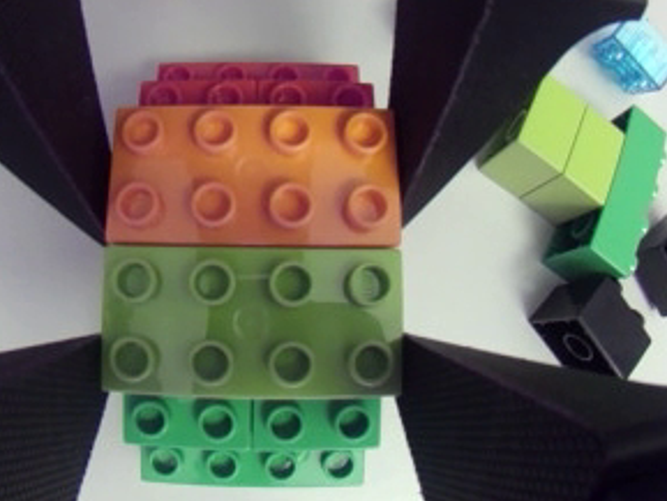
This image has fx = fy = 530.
Question: Would the spot at pixel (x=444, y=252) be more than 80 mm from the camera in this shot?
Answer: Yes.

Question: Estimate the distance from the camera to the black cubes at (x=589, y=324). [millimetres] Digits only.
Answer: 150

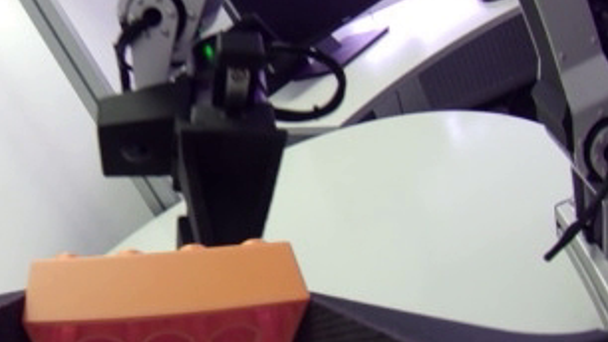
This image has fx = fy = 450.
Question: Would the spot at pixel (x=515, y=177) be more than 830 mm from the camera in this shot?
Answer: No.

Question: Estimate the distance from the camera to the spot at pixel (x=66, y=177). [millimetres] Digits only.
Answer: 997

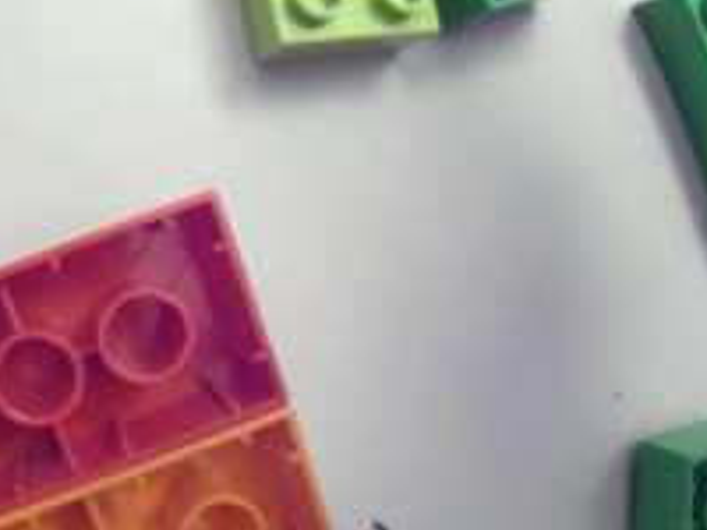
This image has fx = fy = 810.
Question: Would the spot at pixel (x=305, y=355) be more than 220 mm from the camera in this shot?
Answer: No.

Question: Estimate the distance from the camera to the spot at pixel (x=609, y=468). [millimetres] Digits only.
Answer: 185

